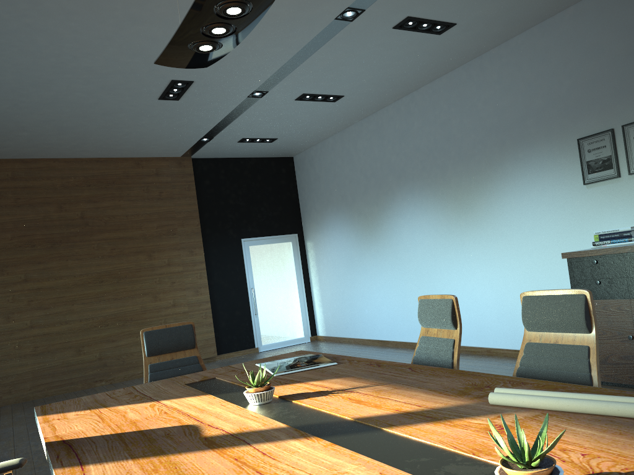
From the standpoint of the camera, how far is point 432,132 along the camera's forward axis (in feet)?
24.7

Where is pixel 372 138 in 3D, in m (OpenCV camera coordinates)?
(0.88, -1.97, 8.72)

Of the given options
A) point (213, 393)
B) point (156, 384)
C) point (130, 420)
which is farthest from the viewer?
point (156, 384)

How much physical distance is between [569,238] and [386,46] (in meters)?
2.89

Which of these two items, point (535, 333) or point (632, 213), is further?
point (632, 213)

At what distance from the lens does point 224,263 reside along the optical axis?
33.2 ft

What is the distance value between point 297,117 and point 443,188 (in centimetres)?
249

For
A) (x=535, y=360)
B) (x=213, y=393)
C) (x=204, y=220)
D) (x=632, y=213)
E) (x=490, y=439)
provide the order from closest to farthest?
(x=490, y=439)
(x=535, y=360)
(x=213, y=393)
(x=632, y=213)
(x=204, y=220)

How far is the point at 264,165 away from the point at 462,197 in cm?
468

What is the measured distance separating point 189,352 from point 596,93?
4.64 metres

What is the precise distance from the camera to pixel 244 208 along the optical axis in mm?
10405

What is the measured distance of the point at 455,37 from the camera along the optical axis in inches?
237

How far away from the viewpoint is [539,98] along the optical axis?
604 cm

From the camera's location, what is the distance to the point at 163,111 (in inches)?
283

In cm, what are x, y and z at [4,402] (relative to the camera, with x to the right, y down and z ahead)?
(-463, 208, 812)

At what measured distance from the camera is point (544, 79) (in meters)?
5.96

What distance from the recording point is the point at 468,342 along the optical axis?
7366mm

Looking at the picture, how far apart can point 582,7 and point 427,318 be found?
4.08m

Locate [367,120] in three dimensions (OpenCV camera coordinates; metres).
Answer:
(0.81, -2.27, 8.78)

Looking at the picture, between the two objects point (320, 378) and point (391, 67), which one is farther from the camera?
point (391, 67)

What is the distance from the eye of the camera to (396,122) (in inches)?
322

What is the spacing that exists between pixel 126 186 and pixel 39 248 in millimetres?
1700

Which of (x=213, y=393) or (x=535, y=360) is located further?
(x=213, y=393)
